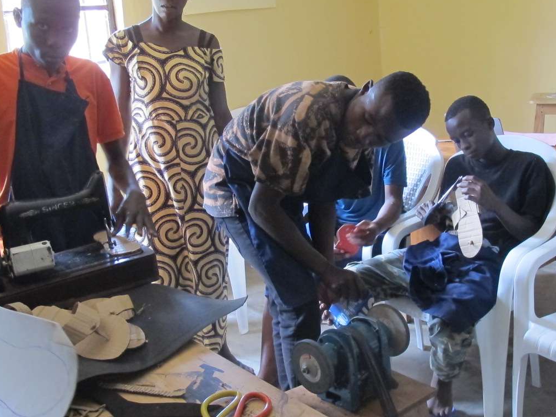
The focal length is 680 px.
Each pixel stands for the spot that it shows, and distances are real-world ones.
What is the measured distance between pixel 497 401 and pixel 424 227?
721 millimetres

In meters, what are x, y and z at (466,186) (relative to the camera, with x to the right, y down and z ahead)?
(0.65, -0.08, 2.36)

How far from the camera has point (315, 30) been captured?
4779mm

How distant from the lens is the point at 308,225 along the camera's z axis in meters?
2.20

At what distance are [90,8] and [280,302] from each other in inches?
101

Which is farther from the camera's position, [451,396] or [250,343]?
[250,343]

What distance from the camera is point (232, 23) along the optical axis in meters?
4.32

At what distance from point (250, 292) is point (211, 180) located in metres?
1.87

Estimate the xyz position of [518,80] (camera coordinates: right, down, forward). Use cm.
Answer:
(165, -88, 466)

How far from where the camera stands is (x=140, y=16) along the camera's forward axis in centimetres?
393

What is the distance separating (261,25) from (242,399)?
3.63m

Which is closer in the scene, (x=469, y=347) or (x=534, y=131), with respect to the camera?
(x=469, y=347)

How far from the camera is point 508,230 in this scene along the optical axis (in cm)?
242

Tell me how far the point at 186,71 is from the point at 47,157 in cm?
63

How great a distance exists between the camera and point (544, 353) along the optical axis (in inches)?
83.8

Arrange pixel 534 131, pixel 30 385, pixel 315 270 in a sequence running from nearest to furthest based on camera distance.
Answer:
pixel 30 385, pixel 315 270, pixel 534 131

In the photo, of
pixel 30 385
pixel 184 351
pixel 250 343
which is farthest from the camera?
pixel 250 343

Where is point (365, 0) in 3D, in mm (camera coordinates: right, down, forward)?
(653, -1557, 5105)

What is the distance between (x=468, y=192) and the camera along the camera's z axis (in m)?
2.35

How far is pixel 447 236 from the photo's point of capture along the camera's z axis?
252cm

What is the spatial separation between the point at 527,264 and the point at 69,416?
1602 millimetres

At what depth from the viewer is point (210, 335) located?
8.02 feet
